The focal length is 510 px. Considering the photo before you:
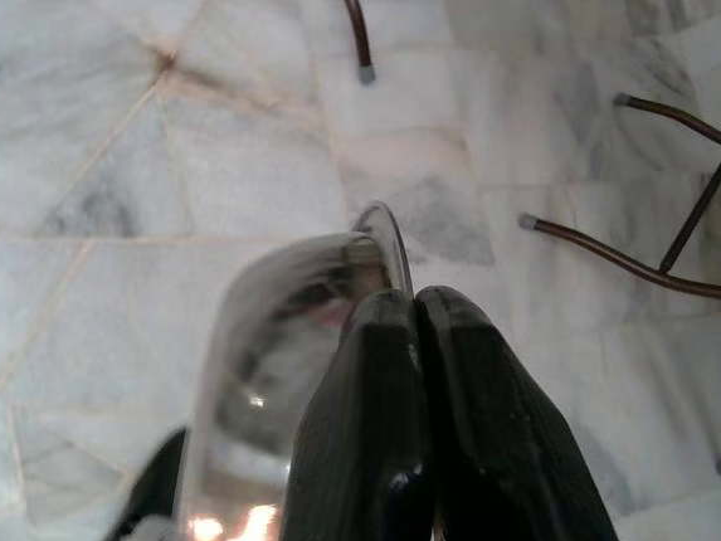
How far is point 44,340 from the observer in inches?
24.23

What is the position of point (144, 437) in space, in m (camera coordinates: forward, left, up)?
(0.628, 0.264, -0.204)

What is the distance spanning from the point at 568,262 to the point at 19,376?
2.773 feet

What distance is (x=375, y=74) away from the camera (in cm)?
86.2

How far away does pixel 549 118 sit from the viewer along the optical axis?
3.177ft

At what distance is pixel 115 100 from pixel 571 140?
0.792m

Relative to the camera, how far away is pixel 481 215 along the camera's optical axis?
87.4cm

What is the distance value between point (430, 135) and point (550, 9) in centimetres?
43.3

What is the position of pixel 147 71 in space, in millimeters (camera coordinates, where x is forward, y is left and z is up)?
(727, 300, 281)

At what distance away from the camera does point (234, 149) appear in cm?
74.8

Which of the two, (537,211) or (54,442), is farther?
(537,211)

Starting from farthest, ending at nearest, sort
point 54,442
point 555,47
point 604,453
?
point 555,47, point 604,453, point 54,442

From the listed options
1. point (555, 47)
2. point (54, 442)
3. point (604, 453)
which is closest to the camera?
point (54, 442)

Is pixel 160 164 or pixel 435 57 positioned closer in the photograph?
pixel 160 164

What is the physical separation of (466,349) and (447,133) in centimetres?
86.2

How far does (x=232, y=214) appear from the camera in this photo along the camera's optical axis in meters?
0.724

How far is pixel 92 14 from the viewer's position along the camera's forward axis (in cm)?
71.8

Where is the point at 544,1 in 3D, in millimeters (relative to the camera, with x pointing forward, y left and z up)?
(1029, -375, 548)

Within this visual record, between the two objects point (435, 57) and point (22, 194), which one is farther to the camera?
point (435, 57)

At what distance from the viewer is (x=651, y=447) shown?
89.1 centimetres

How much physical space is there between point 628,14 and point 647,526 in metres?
1.047

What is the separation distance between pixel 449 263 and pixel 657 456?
0.516 metres

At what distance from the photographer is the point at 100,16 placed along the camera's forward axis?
0.721 m
